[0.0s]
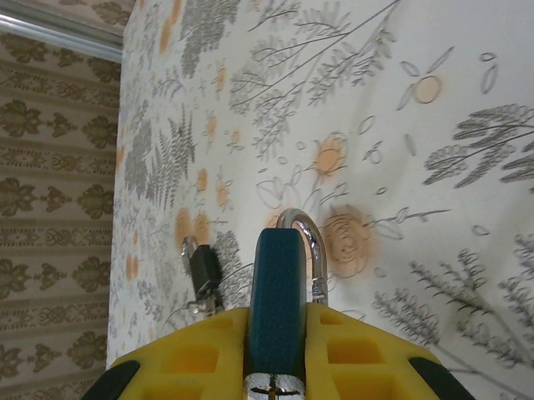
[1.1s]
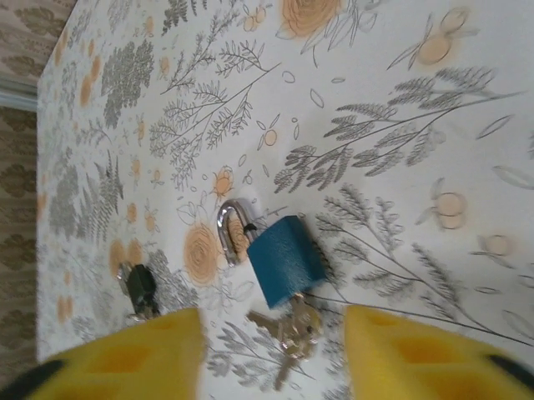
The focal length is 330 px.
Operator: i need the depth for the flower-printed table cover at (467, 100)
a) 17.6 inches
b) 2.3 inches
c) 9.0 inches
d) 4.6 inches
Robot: d
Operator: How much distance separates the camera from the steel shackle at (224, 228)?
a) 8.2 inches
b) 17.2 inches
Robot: a
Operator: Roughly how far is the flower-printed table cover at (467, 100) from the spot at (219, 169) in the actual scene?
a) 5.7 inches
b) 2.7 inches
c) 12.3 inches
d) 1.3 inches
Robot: a
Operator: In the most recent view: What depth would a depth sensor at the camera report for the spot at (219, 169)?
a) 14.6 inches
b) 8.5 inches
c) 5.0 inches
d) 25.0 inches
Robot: b
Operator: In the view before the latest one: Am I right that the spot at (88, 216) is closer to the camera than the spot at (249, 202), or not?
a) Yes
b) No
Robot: b
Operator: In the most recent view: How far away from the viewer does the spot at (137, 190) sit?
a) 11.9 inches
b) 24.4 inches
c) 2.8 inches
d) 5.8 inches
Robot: a
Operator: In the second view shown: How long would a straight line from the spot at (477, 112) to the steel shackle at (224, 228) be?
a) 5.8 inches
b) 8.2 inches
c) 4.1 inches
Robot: a
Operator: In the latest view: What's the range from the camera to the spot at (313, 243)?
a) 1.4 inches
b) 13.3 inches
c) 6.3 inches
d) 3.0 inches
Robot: c
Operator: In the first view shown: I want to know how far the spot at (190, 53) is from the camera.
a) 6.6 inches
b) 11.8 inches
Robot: b
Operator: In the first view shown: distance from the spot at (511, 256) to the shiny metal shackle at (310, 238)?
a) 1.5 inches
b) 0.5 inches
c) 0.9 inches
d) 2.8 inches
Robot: d
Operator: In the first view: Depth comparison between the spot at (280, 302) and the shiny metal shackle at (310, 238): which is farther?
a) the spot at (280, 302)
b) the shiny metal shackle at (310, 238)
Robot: b
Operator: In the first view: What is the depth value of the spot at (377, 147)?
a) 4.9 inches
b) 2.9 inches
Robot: a
